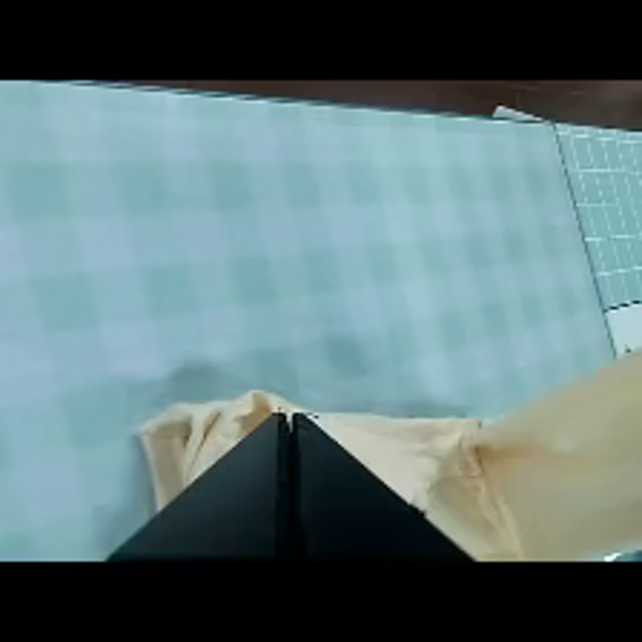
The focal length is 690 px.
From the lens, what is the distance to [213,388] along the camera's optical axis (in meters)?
0.503

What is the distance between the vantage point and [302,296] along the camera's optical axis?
57.0 centimetres

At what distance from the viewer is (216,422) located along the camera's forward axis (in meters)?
0.489

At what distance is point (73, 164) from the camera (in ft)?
1.517

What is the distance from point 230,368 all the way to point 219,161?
0.533ft

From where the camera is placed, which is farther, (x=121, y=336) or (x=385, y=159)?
(x=385, y=159)

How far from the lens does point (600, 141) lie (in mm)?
951

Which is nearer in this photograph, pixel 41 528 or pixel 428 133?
pixel 41 528

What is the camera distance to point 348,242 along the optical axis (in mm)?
613

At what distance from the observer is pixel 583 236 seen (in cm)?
87.6

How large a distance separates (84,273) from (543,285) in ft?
1.797

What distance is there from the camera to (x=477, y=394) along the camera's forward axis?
2.263ft

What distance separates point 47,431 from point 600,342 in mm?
686

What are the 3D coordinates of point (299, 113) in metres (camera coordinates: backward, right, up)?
(-0.602, 0.000, 0.192)

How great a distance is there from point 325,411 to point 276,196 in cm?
18.2

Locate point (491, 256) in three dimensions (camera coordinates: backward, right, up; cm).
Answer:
(-74.5, 20.8, 8.2)

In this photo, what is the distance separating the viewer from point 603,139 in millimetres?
957

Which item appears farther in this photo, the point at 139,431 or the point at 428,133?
the point at 428,133

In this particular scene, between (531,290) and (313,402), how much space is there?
0.352m

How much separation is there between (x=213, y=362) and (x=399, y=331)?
0.204m

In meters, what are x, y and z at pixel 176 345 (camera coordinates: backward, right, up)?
(-0.490, -0.087, -0.010)
